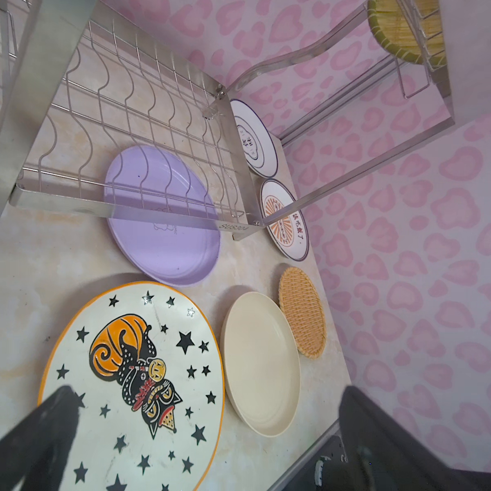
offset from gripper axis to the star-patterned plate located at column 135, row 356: left 7.4 cm, then down 15.1 cm
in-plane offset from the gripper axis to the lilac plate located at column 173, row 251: left 4.2 cm, then down 9.8 cm
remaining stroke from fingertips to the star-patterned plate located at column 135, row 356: 15.9 cm
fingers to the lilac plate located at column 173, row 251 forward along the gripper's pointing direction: 29.2 cm
